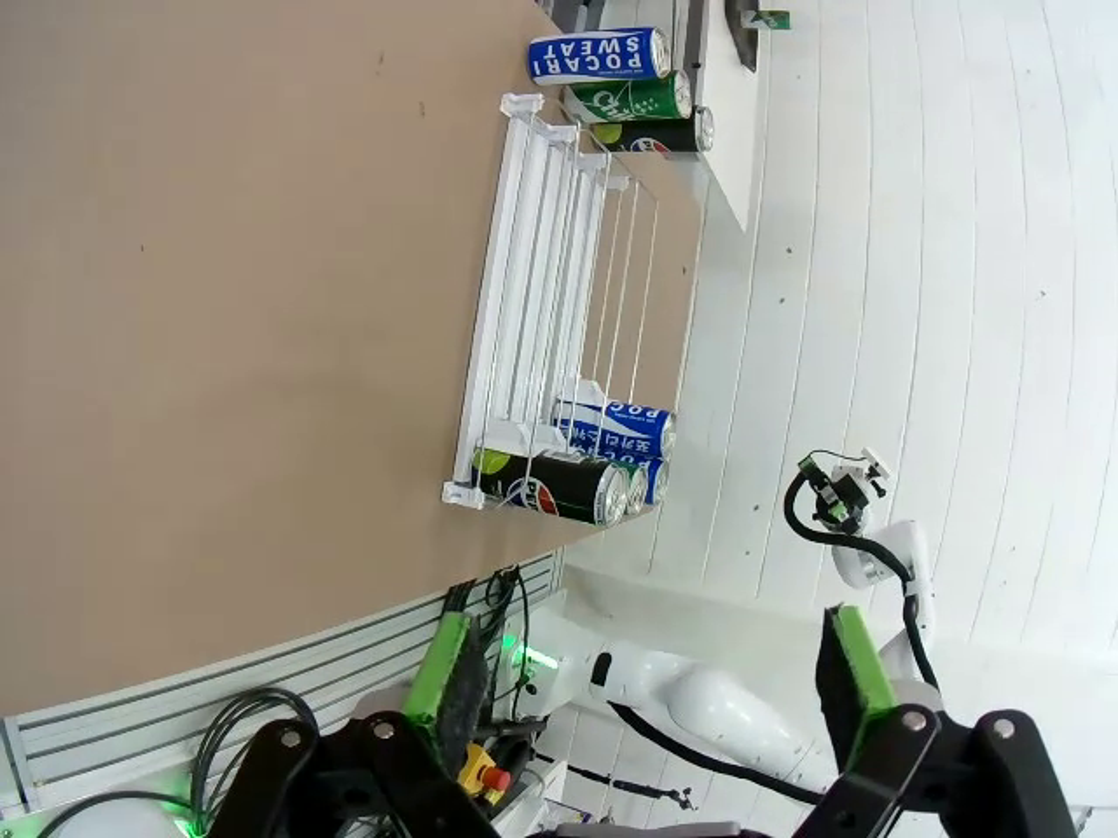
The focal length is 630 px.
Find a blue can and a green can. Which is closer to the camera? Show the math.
Blue can: at (638, 432), depth ≈ 66.8 cm
Green can: at (647, 96), depth ≈ 56.4 cm
Compare the depths: 56.4 < 66.8
Closer to the camera: green can
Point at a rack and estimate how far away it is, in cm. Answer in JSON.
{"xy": [561, 184], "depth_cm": 63.8}
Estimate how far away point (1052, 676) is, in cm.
156.0
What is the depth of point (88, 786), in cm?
37.1
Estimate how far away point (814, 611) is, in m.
1.911
